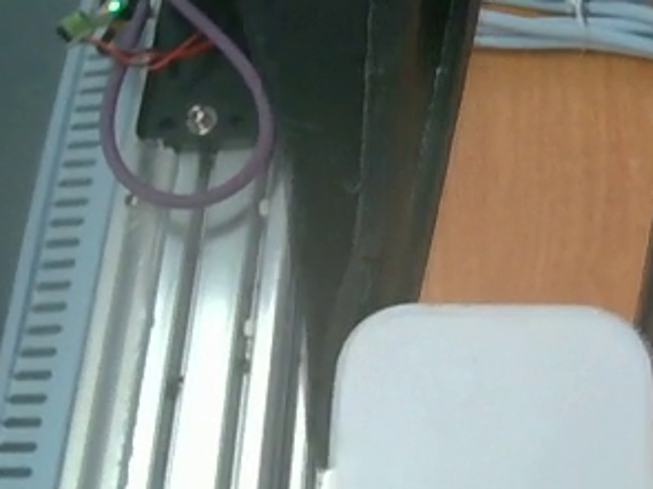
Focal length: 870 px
**At what distance from the camera does pixel column 603, row 355 appear (cm)? Answer in JSON.**
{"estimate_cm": 7.6}

**Distance, pixel column 603, row 355 to pixel column 574, row 206 (cm)? Answer in JSON.**
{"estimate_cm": 31.5}

**is pixel column 23, row 12 more distant from the lens than pixel column 370, row 419
Answer in JSON.**
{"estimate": true}

**Pixel column 625, row 441 vs pixel column 56, row 485: is the first one nearer the camera? Answer in JSON.**
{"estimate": true}

**How far is pixel column 583, row 14 from me, looking through this camera (cm)? Answer in JSON.**
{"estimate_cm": 40.1}

**In three-dimensional space, how far apart are pixel column 370, row 419 and pixel column 625, row 441 (cm)? Answer in JSON.**
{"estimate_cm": 2.3}

**Distance between pixel column 23, row 12 and pixel column 56, row 485 please
I need it in cm. Answer in JSON.**
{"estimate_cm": 27.9}

**Report the depth value at pixel column 574, row 206. I need it in cm. Answer in JSON.**
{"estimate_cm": 37.8}

